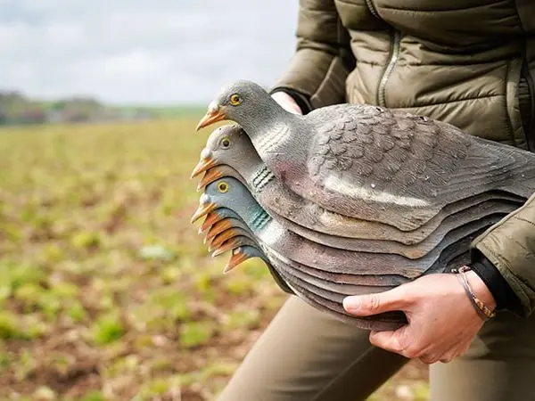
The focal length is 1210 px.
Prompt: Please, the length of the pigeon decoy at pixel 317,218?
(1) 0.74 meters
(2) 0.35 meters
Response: (2) 0.35 meters

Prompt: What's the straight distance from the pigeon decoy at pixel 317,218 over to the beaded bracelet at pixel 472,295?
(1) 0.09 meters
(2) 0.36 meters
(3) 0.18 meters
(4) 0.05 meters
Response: (3) 0.18 meters

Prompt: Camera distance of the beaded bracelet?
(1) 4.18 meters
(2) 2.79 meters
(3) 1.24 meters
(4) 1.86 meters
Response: (3) 1.24 meters

